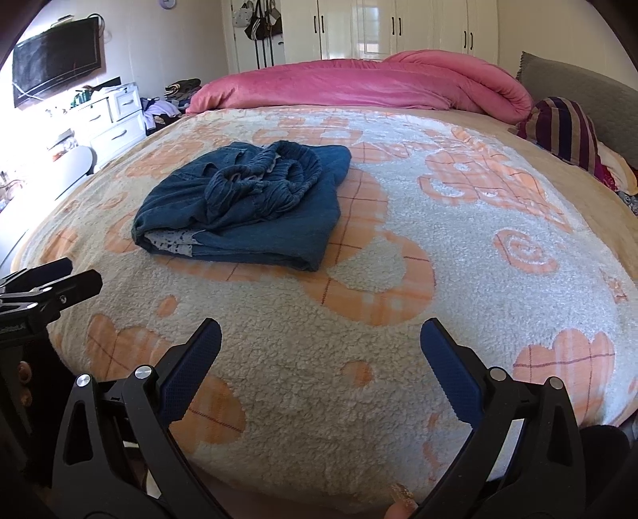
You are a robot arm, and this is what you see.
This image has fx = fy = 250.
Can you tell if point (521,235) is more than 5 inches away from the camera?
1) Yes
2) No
1

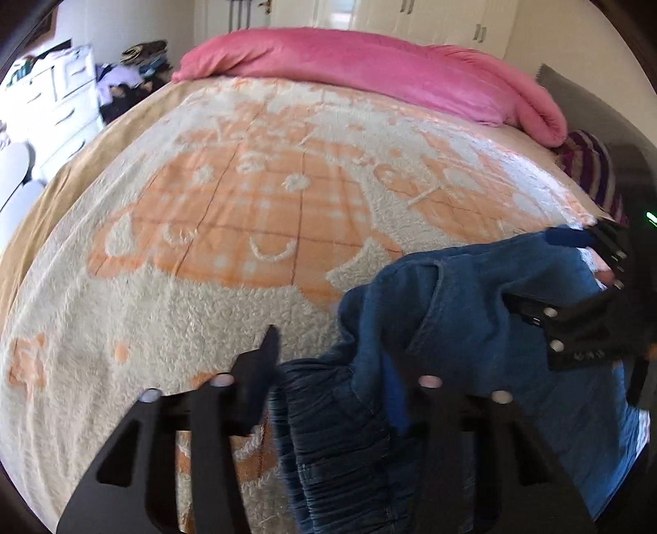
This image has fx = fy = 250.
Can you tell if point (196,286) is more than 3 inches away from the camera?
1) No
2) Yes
2

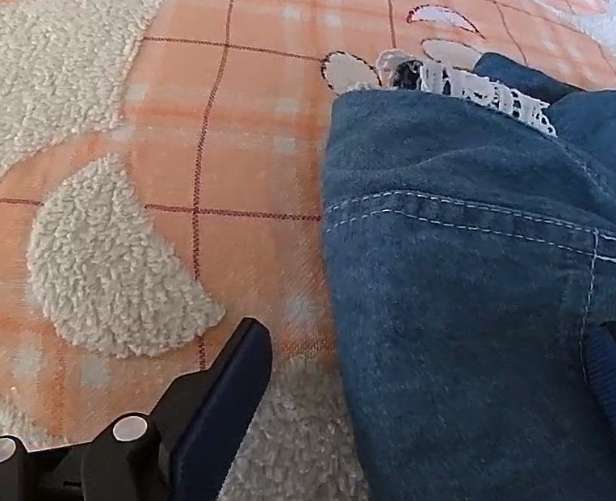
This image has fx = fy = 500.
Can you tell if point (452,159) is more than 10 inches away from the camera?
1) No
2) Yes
1

